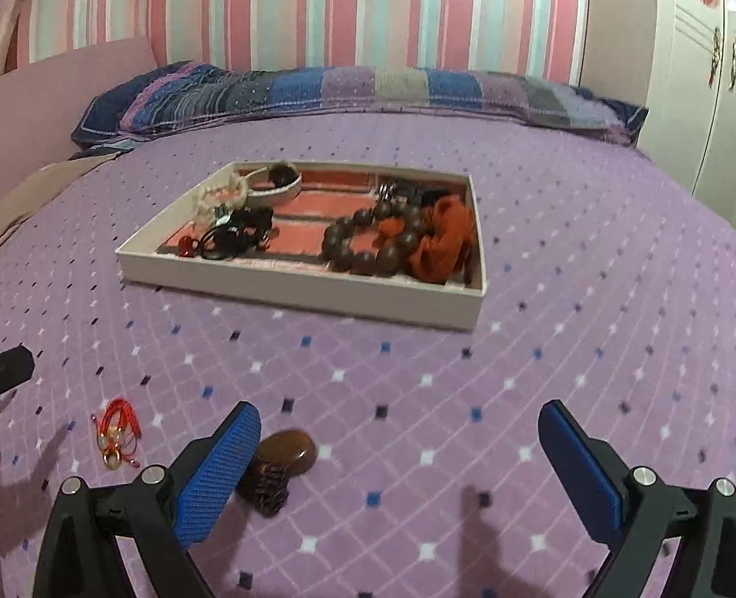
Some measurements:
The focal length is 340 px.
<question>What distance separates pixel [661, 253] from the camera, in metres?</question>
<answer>Maybe 0.314 metres.</answer>
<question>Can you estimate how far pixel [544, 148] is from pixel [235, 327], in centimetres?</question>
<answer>Best guess: 74.9 centimetres.</answer>
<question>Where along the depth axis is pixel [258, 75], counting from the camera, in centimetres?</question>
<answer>I'd say 115.4 centimetres.</answer>
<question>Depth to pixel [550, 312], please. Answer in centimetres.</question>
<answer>The depth is 24.2 centimetres.</answer>
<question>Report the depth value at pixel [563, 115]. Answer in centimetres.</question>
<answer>About 87.9 centimetres from the camera.</answer>
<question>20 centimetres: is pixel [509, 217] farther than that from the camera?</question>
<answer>Yes</answer>
